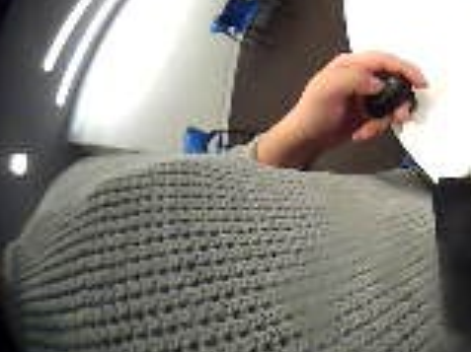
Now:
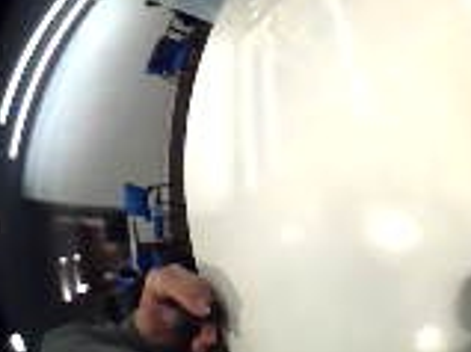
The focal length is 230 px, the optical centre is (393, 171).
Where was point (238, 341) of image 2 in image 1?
[415, 109]
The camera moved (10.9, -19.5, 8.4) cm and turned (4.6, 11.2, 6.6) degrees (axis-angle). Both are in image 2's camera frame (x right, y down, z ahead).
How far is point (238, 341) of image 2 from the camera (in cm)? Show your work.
Same point in image 1: (415, 109)
Lens distortion: too large to triangulate
Depth ~ 14.7 cm
